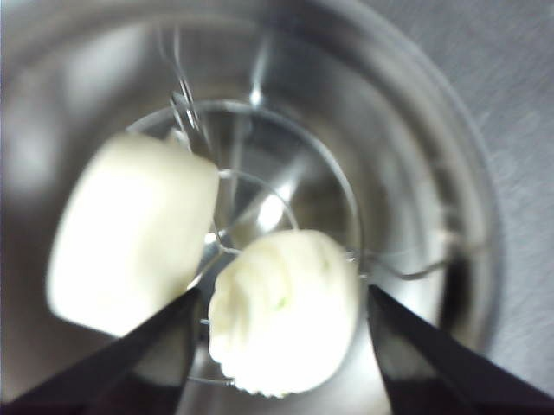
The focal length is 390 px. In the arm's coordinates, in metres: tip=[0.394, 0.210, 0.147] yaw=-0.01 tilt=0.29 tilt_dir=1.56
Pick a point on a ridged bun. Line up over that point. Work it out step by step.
Ridged bun: pixel (286, 311)
Going straight down, the gripper lands at: (287, 299)
Offset right in the picture: about 0.000 m
Offset up in the picture: about -0.002 m
Picture right, in the arm's axes = (cos(yaw), sin(yaw)) = (cos(-0.01), sin(-0.01)) = (1.000, -0.010)
Picture up, in the arm's axes = (-sin(yaw), cos(yaw)) = (0.010, 1.000)
Move = offset right * picture right + offset up * picture up = 0.000 * (1.000, -0.010) + (-0.002) * (0.010, 1.000) = (0.000, -0.002) m
New position = tip + move = (0.394, 0.210) + (0.000, -0.002) = (0.394, 0.208) m
Distance to move = sqrt(0.000^2 + (-0.002)^2) = 0.002 m
Lined up before moving (within 0.02 m)? 0.002 < 0.02, so yes
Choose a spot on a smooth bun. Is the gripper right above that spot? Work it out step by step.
Smooth bun: pixel (131, 233)
Going straight down, the gripper lands at: (287, 299)
Offset right in the picture: about -0.043 m
Offset up in the picture: about 0.023 m
Picture right, in the arm's axes = (cos(yaw), sin(yaw)) = (cos(-0.01), sin(-0.01)) = (1.000, -0.010)
Picture up, in the arm's axes = (-sin(yaw), cos(yaw)) = (0.010, 1.000)
Move = offset right * picture right + offset up * picture up = -0.043 * (1.000, -0.010) + 0.023 * (0.010, 1.000) = (-0.043, 0.023) m
New position = tip + move = (0.394, 0.210) + (-0.043, 0.023) = (0.351, 0.233) m
Distance to move = sqrt((-0.043)^2 + 0.023^2) = 0.049 m
Lined up (within 0.02 m)? 0.049 >= 0.02, so no
